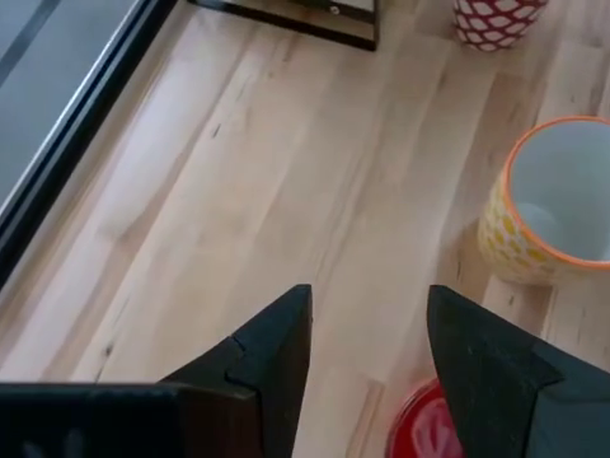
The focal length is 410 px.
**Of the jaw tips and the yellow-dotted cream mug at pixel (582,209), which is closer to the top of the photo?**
The yellow-dotted cream mug at pixel (582,209).

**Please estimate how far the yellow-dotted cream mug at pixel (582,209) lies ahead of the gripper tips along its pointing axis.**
Approximately 6.6 in.

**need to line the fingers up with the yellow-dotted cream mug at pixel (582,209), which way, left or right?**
Right.

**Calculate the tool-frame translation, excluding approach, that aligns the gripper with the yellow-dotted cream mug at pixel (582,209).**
6.0 in to the right, then 0.9 in down.

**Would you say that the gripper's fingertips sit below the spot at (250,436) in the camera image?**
No.

